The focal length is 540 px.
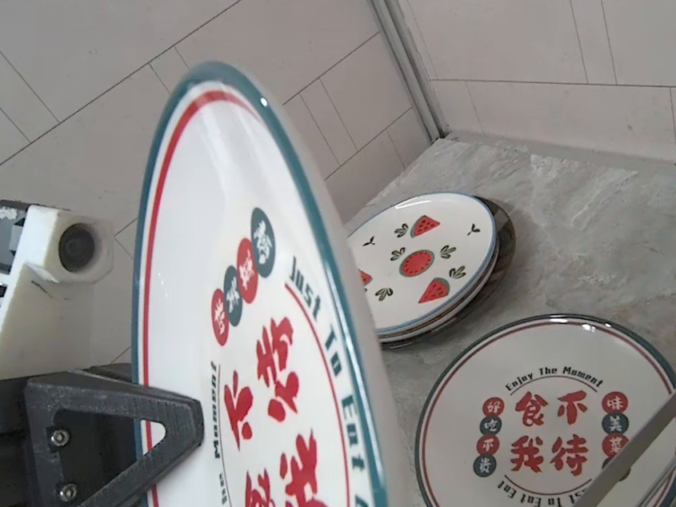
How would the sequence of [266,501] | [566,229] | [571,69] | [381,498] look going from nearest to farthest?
[381,498], [266,501], [566,229], [571,69]

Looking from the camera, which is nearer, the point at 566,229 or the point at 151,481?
the point at 151,481

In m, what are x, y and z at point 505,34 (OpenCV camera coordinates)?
(0.209, -0.253, 0.656)

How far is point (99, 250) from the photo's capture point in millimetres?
279

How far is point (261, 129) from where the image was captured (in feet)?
0.355

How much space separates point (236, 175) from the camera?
0.156 m

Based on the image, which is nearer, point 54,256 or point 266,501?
point 266,501

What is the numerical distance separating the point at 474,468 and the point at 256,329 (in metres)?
0.309

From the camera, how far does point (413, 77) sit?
2.759ft

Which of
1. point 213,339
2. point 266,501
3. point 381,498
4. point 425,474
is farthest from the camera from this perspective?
point 425,474

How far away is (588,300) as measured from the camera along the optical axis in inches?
18.45

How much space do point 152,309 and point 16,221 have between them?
9.0 centimetres

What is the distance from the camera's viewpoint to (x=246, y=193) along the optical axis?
0.155 metres

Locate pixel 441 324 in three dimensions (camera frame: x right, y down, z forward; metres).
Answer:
(0.100, 0.065, 0.506)

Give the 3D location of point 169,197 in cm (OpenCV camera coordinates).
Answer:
(-5.7, -1.8, 19.3)

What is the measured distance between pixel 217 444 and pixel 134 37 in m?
0.602

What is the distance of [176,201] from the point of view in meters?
0.191

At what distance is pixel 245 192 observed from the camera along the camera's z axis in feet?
0.508

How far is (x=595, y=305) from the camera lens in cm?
46.1

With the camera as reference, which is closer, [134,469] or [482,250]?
[134,469]

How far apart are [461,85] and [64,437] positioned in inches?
27.31

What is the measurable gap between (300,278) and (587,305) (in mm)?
412

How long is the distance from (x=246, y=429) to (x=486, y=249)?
1.343 feet
